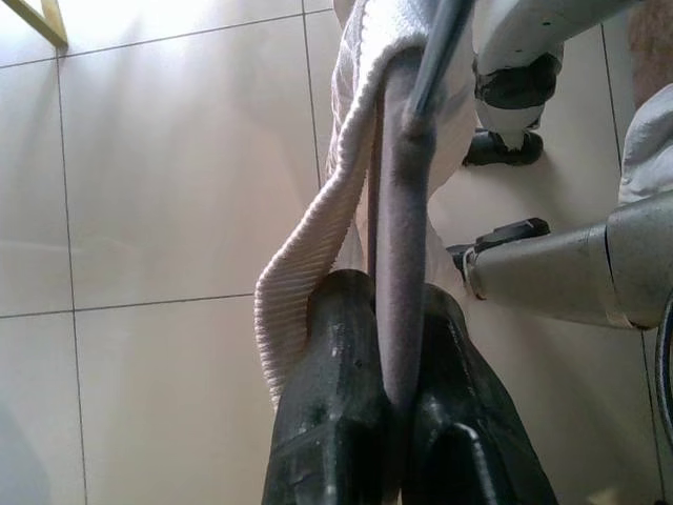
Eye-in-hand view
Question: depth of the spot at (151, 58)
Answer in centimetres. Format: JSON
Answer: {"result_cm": 88.2}

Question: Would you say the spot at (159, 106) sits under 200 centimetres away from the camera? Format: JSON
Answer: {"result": true}

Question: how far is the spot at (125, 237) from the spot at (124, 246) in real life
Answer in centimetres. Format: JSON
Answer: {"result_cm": 2.0}

